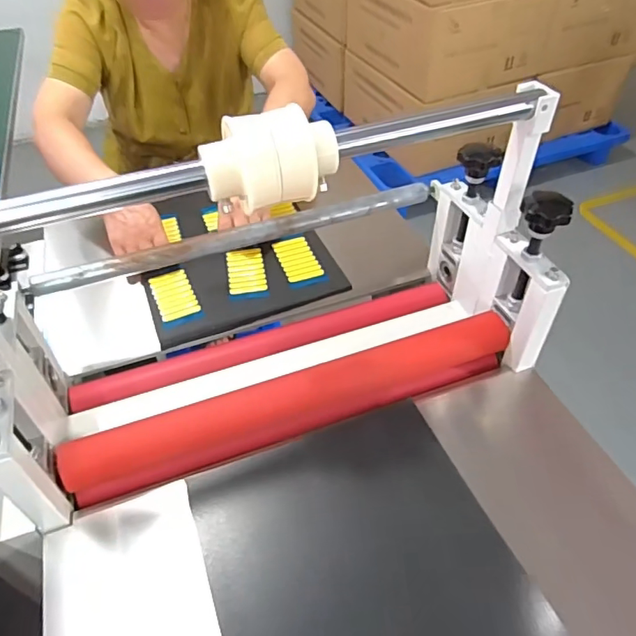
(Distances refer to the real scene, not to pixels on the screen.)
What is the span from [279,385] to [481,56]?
155.2 cm

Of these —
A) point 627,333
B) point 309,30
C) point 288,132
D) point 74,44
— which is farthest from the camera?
point 309,30

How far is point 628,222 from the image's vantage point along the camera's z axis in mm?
1812

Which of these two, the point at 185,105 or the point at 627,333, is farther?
the point at 627,333

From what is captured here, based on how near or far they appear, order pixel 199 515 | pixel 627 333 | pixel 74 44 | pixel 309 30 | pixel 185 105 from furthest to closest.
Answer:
pixel 309 30
pixel 627 333
pixel 185 105
pixel 74 44
pixel 199 515

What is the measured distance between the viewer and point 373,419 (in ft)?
1.788

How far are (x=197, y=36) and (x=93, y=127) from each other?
39.7 cm

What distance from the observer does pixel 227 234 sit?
2.006ft

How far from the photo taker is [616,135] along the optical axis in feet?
6.889

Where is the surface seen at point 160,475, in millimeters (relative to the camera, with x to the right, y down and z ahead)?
(-171, 169, 547)

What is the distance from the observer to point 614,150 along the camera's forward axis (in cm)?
214.4

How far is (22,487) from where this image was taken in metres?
0.432

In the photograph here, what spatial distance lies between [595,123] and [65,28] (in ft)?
6.586

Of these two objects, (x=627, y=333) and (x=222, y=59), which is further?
(x=627, y=333)

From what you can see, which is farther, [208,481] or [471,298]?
[471,298]

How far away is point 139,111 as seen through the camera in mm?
944

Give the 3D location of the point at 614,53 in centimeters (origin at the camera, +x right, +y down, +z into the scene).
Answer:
(107.5, -96.7, 190.7)

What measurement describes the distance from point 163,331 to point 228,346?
93 millimetres

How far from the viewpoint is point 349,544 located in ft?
1.570

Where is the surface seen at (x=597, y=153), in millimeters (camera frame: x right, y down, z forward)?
(1151, -684, 2168)

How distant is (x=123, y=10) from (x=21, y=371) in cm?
69.4

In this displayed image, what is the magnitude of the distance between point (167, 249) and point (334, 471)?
31.1cm

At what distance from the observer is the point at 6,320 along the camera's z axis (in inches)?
19.66
